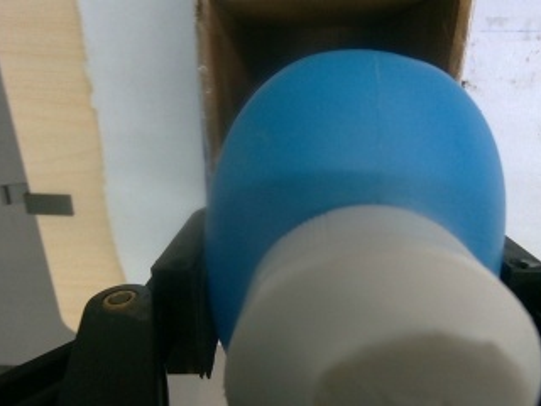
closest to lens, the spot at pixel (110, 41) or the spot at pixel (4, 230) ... the spot at pixel (110, 41)
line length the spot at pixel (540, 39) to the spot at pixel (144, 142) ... 34 cm
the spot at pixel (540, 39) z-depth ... 27 cm
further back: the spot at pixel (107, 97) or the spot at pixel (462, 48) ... the spot at pixel (107, 97)
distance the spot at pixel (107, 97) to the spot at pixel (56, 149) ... 8 cm
